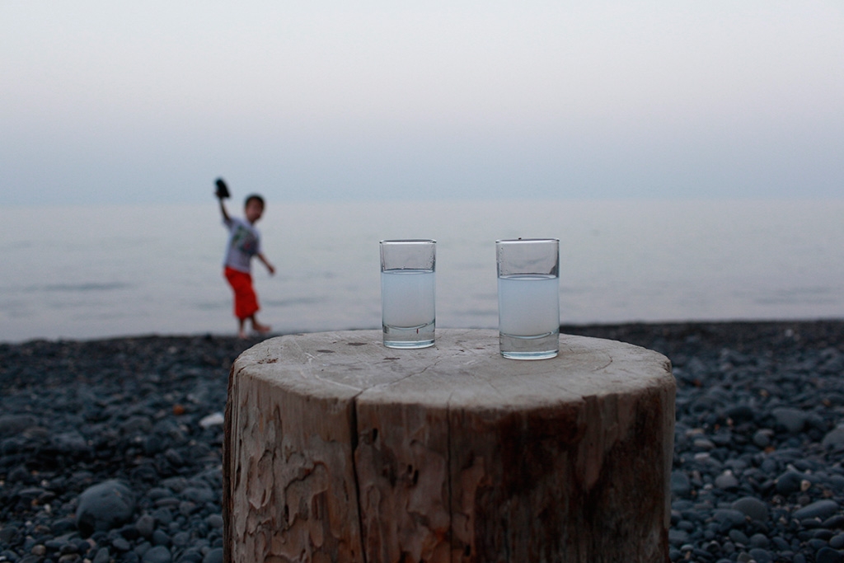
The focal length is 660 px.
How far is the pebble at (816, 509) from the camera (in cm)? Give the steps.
Endpoints: (795, 511), (839, 509)
Physical size ~ 20.1 cm
Apparent size = sqrt((839 - 795)**2 + (511 - 509)**2) = 44 px
Depth = focal length * physical size / apparent size = 660 * 20.1 / 44 = 301.5 cm
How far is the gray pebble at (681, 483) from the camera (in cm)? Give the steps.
Endpoints: (680, 470), (680, 496)
Physical size ~ 13.7 cm
Apparent size = 496 - 470 = 26 px
Depth = focal length * physical size / apparent size = 660 * 13.7 / 26 = 347.8 cm
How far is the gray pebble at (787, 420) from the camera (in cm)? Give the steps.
Endpoints: (773, 416), (806, 416)
Physical size ~ 22.2 cm
Apparent size = 806 - 773 = 33 px
Depth = focal length * physical size / apparent size = 660 * 22.2 / 33 = 444.0 cm
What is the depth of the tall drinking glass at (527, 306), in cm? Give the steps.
Endpoints: (528, 238), (528, 359)
Physical size ~ 31.4 cm
Apparent size = 359 - 238 = 121 px
Depth = focal length * physical size / apparent size = 660 * 31.4 / 121 = 171.3 cm
